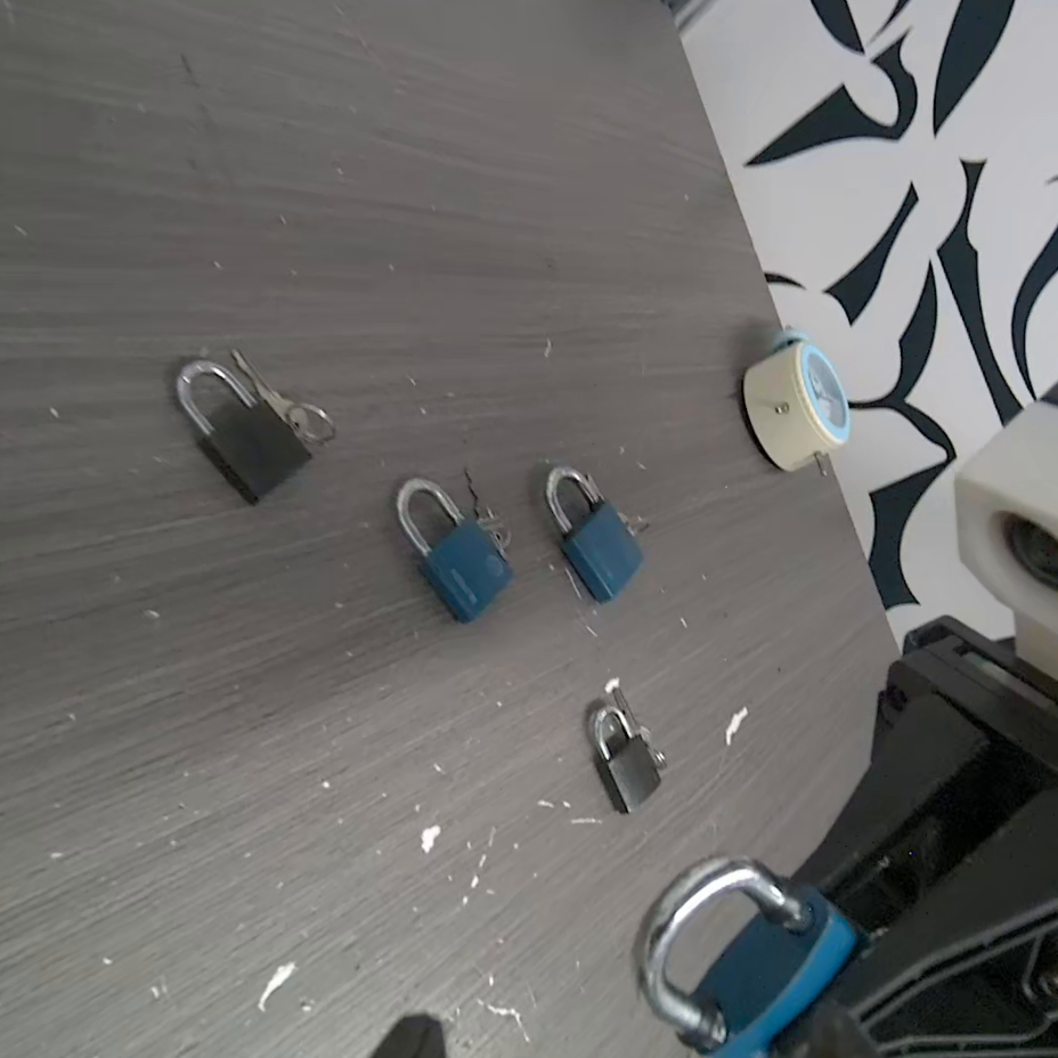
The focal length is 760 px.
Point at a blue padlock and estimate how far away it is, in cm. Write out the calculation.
Location: (783, 959)
Opposite edges: (682, 1036), (781, 886)
Span in pixels = sqrt((781 - 682)^2 + (1036 - 886)^2) = 180 px
True span ≈ 3.2 cm
Distance from the camera = focal length * true span / span in pixels = 760 * 3.2 / 180 = 13.5 cm
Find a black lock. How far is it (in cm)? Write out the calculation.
Location: (631, 764)
Opposite edges: (598, 701), (647, 798)
Span in pixels = sqrt((647 - 598)^2 + (798 - 701)^2) = 109 px
True span ≈ 5.5 cm
Distance from the camera = focal length * true span / span in pixels = 760 * 5.5 / 109 = 38.3 cm
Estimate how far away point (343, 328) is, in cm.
35.5
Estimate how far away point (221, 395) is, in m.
0.304
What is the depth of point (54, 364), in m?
0.263
